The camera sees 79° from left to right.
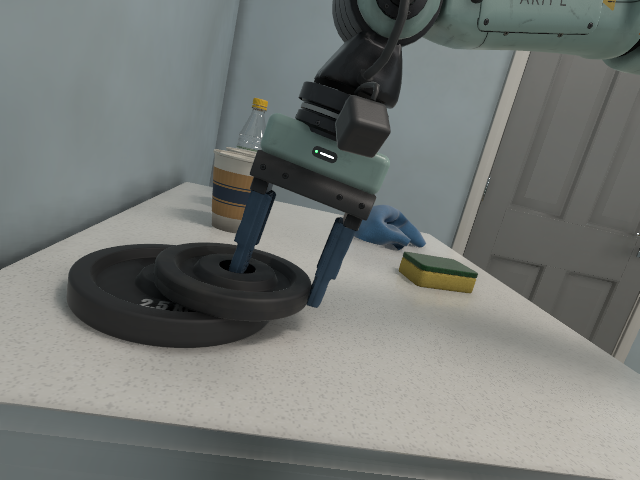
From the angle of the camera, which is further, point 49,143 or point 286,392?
point 49,143

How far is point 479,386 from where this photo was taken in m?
0.313

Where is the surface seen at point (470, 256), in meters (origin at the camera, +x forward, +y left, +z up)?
(1.482, -0.571, -0.063)

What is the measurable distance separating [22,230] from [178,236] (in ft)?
0.581

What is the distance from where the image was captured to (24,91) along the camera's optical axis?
1.039 feet

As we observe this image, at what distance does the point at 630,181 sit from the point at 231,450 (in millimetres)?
1787

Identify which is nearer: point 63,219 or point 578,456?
point 578,456

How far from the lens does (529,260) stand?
1.509 m

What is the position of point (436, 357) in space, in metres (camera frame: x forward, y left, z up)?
(0.345, -0.103, -0.104)

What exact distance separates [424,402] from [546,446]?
81mm

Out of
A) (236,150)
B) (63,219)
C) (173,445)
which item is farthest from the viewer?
(236,150)

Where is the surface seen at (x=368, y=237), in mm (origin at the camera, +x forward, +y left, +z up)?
(731, -91, 5)

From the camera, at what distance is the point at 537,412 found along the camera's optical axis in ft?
0.969

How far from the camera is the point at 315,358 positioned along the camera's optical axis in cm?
29.6

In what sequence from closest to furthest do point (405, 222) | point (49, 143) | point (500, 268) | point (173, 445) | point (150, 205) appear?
point (173, 445), point (49, 143), point (150, 205), point (405, 222), point (500, 268)

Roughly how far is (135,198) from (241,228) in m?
0.399

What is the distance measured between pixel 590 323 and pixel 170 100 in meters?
1.765

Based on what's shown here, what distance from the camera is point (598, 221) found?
150.4cm

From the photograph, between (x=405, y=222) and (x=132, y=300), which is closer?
(x=132, y=300)

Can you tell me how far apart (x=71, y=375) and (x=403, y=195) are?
127.6cm

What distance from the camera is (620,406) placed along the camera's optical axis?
336 mm

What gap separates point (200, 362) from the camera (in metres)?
0.258

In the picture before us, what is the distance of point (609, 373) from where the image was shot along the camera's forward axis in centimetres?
40.0
